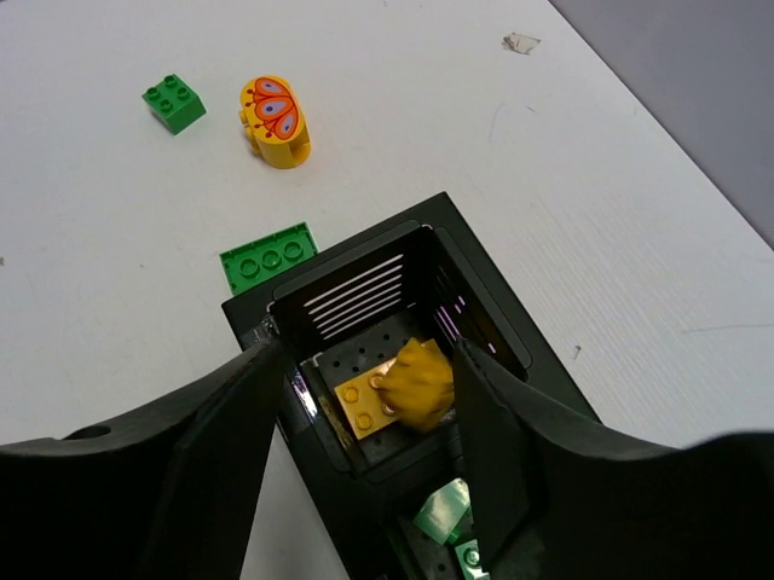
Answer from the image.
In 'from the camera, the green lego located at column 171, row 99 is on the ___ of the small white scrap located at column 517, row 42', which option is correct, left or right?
left
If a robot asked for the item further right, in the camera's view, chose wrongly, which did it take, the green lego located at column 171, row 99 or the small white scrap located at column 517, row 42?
the green lego
